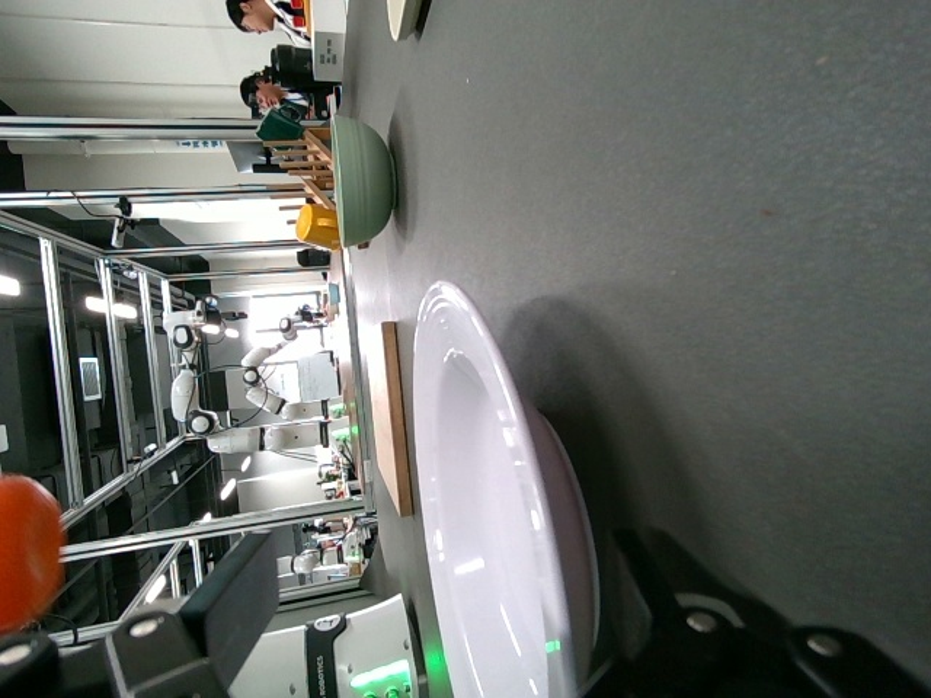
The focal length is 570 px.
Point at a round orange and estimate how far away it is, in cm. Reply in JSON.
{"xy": [31, 512], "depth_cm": 17.3}
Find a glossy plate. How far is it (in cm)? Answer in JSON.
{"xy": [505, 522], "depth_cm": 27.0}
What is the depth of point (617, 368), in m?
0.17
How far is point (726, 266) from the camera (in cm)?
11.9
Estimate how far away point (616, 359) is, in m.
0.17
